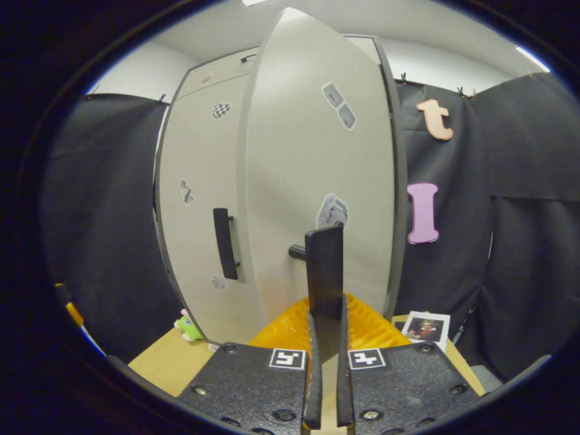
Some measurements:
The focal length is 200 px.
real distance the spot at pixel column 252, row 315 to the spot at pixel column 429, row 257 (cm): 84.3
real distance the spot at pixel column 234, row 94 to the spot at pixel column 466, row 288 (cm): 140.0
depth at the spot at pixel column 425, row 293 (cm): 76.9
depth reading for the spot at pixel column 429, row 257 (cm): 74.4
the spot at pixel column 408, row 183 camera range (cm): 73.6
